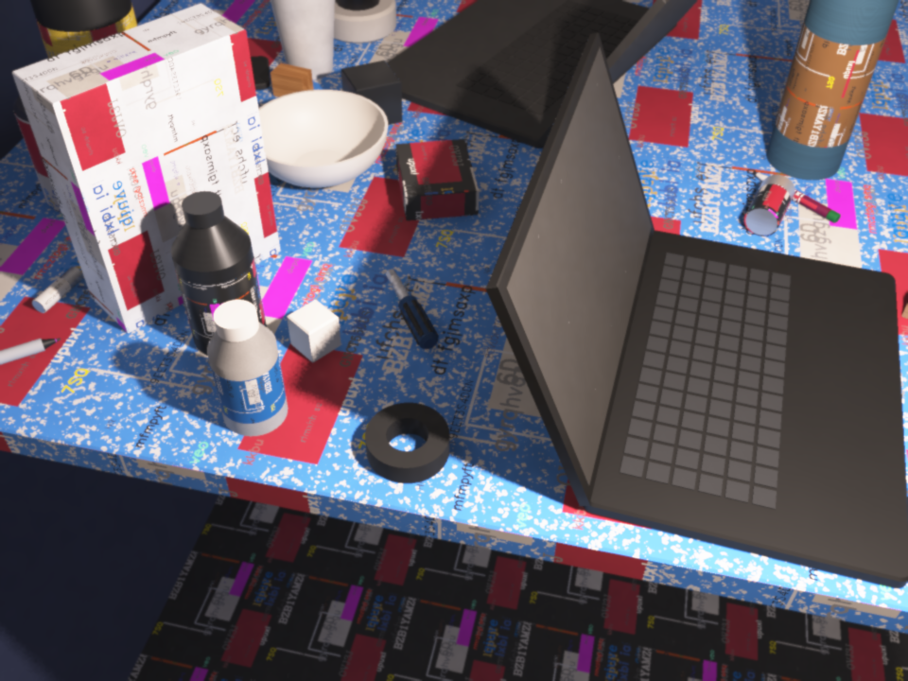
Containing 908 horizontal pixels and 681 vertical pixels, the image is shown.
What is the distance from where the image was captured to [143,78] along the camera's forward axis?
0.689 metres

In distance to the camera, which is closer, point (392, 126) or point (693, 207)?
point (693, 207)

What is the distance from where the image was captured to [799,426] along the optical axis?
0.725 m

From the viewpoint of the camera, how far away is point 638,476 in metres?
0.688

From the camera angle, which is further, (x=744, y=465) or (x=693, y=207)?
(x=693, y=207)

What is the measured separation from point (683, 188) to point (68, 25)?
60.8 centimetres

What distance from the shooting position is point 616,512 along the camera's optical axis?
66.9cm

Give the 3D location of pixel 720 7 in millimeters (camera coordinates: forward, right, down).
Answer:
(1254, 354, -443)

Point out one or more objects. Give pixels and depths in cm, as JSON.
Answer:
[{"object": "bottle", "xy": [213, 264], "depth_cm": 71.8}, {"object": "battery", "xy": [769, 205], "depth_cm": 88.9}]

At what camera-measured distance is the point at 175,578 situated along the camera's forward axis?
1.681 metres

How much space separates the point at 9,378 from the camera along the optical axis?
768 millimetres

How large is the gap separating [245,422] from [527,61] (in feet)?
2.023

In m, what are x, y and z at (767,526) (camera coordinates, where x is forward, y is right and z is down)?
(0.660, 0.219, 0.130)

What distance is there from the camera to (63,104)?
656 millimetres

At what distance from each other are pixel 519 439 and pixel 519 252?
192 mm

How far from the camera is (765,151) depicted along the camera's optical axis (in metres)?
1.012

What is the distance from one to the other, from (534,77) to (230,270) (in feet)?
1.703

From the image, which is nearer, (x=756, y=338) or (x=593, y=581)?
(x=756, y=338)
